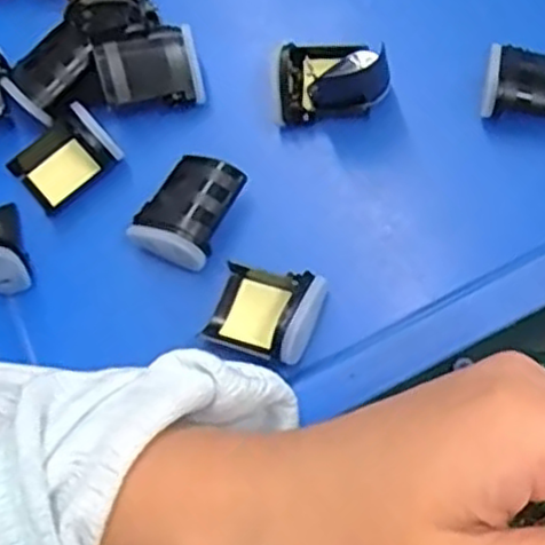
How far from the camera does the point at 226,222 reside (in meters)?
0.34

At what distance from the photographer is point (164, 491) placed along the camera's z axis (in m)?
0.20

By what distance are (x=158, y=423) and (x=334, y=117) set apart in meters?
0.17

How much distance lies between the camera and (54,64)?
0.35 metres

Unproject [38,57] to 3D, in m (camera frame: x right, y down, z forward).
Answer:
(-0.100, -0.095, 0.358)

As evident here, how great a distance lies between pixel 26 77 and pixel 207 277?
0.399ft

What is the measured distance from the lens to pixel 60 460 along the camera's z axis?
8.31 inches

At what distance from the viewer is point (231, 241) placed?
33.6 centimetres

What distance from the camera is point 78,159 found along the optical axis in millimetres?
371

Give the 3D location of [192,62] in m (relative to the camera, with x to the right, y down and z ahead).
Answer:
(-0.034, -0.093, 0.351)

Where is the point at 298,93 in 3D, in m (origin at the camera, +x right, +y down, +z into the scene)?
(0.011, -0.078, 0.337)

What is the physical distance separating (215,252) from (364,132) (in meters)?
0.08

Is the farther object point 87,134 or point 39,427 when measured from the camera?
point 87,134

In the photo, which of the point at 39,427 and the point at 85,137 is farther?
the point at 85,137

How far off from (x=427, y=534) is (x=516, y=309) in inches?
4.94

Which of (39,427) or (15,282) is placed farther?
(15,282)

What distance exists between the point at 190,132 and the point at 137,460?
0.18m

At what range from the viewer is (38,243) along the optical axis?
1.171 feet

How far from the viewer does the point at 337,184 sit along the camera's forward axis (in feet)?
1.11

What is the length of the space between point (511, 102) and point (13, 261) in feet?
0.68

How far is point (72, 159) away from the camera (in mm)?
369
